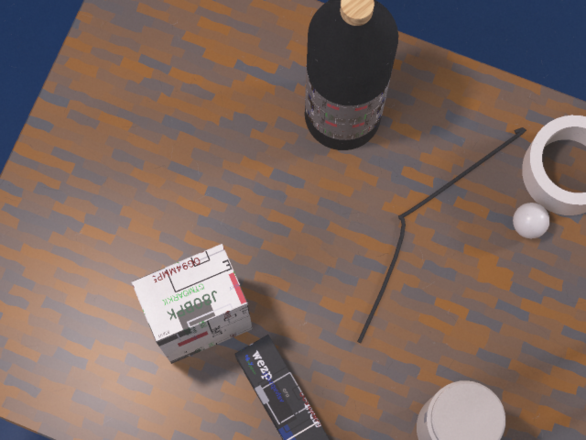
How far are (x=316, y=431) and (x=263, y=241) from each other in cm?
22.4

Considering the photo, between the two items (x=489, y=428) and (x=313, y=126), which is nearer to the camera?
(x=489, y=428)

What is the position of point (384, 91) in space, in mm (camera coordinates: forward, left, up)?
(1287, -93, 132)

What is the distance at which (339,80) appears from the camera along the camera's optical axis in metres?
1.209

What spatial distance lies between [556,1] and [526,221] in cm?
95.4

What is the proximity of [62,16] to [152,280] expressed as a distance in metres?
1.101

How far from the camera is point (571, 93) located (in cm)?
217.5

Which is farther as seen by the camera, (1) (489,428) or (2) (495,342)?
(2) (495,342)

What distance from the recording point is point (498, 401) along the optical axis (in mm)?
1231

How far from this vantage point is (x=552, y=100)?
1.442 m

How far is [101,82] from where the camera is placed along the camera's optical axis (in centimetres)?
144.5

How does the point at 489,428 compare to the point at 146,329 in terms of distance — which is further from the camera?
the point at 146,329

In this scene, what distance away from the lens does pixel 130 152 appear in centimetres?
142.5

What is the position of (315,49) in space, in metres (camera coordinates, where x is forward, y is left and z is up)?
(1.200, -0.021, 0.163)

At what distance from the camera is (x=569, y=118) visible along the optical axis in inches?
54.58

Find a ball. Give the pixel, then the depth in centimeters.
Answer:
(531, 220), 136.8 centimeters

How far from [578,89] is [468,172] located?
83.3 cm

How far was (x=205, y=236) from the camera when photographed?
1.402 m
